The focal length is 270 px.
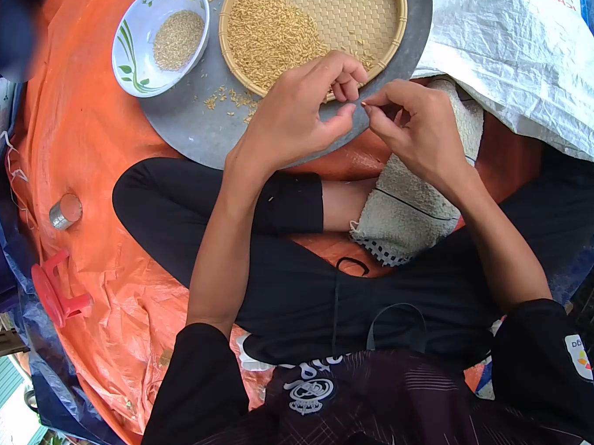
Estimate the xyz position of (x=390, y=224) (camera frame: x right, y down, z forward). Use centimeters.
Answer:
(13.0, 0.4, 36.2)

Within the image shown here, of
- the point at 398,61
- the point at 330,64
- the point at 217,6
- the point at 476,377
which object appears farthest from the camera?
the point at 476,377

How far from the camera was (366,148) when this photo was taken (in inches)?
15.44

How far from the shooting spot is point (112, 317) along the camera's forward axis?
626 millimetres

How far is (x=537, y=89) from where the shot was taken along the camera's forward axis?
199 mm

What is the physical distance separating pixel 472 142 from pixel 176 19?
509 mm

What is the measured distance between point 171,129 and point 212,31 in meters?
0.177

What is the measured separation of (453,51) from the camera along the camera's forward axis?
10.50 inches

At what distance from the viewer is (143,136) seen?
16.11 inches

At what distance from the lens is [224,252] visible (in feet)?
0.934

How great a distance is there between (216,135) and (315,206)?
0.634 feet

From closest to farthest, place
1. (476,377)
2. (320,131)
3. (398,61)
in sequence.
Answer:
1. (320,131)
2. (398,61)
3. (476,377)

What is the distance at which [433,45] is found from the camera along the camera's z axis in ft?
0.922

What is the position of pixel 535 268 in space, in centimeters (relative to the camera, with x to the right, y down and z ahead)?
(28.3, 6.1, 22.4)

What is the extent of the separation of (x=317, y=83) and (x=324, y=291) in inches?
10.77

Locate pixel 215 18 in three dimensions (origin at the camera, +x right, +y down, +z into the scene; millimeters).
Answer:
(-140, -326, 330)

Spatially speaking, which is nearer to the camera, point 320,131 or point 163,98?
point 320,131

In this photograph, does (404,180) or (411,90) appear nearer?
(411,90)

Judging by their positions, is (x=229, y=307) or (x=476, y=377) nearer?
(x=229, y=307)

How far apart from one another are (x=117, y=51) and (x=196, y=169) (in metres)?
0.266

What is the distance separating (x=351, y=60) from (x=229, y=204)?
0.177 metres

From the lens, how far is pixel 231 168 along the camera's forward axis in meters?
0.256

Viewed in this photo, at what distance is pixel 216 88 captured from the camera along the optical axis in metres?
0.382
